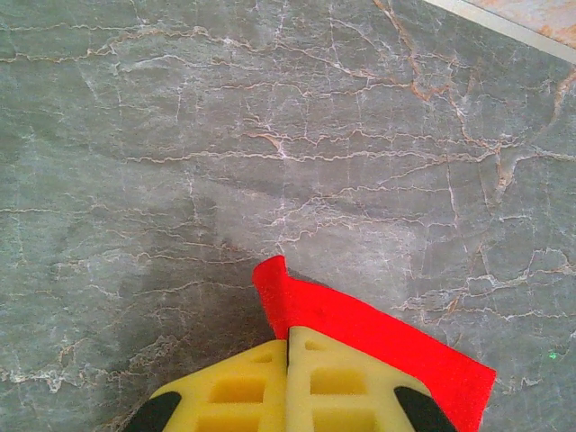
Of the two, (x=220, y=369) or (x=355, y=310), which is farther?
(x=355, y=310)

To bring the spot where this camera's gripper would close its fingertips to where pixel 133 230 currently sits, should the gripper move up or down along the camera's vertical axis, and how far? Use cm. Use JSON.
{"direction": "up", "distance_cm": 2.9}

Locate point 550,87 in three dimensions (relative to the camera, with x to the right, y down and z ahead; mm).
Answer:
(166, -80, 218)

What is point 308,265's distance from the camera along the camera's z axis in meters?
0.17

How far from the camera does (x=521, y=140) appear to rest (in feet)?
0.69

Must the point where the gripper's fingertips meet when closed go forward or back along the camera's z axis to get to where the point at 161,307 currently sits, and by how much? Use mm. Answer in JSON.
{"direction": "forward", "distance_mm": 60}

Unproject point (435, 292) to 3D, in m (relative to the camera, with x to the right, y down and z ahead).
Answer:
(0.083, 0.042, 0.193)

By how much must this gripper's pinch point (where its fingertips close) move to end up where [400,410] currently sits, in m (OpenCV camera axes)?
(0.018, -0.003, -0.037)

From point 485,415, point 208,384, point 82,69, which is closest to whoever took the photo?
point 208,384

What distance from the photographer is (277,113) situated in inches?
6.68

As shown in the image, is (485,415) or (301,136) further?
(485,415)

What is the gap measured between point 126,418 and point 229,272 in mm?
75

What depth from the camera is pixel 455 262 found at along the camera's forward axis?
0.20 m

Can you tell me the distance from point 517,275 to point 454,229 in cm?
5.3

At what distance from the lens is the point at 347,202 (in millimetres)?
179

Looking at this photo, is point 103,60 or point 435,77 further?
point 435,77

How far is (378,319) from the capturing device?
18.1 centimetres

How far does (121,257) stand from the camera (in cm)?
15.0

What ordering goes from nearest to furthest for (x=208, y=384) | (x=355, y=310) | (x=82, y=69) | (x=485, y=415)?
(x=208, y=384)
(x=82, y=69)
(x=355, y=310)
(x=485, y=415)

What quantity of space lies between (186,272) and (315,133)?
0.295 ft

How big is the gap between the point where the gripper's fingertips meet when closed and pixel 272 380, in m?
0.03

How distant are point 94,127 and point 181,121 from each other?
0.04m

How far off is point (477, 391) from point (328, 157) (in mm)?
155

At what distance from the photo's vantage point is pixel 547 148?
0.22 metres

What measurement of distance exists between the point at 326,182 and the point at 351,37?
0.08 meters

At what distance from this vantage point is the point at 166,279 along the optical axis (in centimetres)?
15.5

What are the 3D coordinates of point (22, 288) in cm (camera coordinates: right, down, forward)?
(-10.4, 2.9, 14.0)
